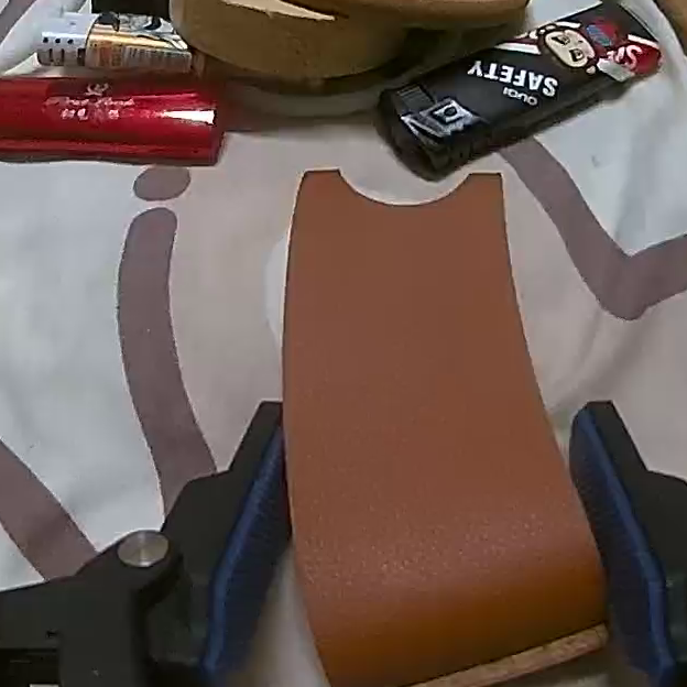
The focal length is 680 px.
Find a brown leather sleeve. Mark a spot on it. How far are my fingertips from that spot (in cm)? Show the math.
Where the fingertips would meet: at (428, 425), depth ≈ 13.1 cm
Brown leather sleeve: at (446, 553), depth ≈ 9.3 cm
Ahead = object depth − fingertip depth = 9.3 − 13.1 = -3.8 cm
Right of the fingertips ≈ 0.3 cm
Down from the fingertips ≈ 1.0 cm
Distance = √(ahead² + right² + down²) = √((-3.8)² + 0.3² + 1.0²) = 3.9 cm
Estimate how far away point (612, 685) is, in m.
0.098
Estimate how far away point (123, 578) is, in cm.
7.1
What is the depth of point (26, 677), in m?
0.062
